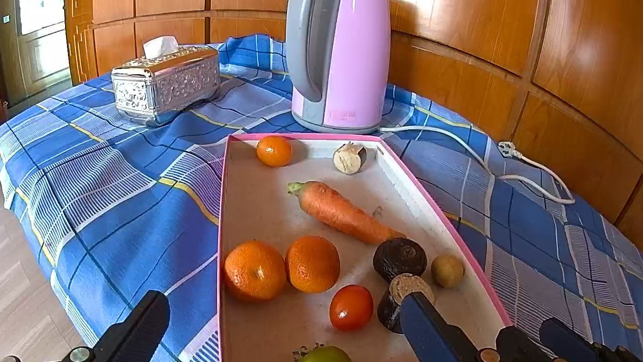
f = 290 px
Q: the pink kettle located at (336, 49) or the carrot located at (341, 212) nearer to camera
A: carrot
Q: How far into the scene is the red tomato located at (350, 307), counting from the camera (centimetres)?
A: 16.6
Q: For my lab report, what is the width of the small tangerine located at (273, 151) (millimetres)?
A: 40
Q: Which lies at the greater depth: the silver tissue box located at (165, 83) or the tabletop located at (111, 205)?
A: silver tissue box
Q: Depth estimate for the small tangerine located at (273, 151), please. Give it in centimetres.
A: 30.9
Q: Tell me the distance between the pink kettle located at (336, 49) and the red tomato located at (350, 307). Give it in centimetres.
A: 30.6
